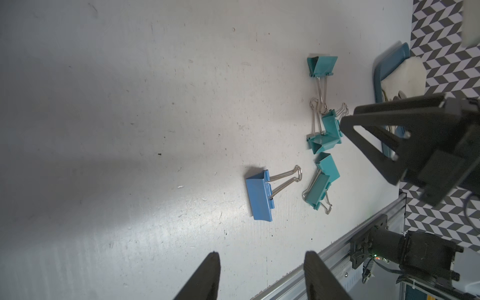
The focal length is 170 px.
Ignoring left-right and up-down, how far ahead of the fingers along the gripper's axis is the blue binder clip at 259,188 in millimeters?
100
Estimate how far the blue binder clip at 259,188 sits to the left or right of the gripper tips. Report lengths in millimeters. Use signs: + is left.
-6
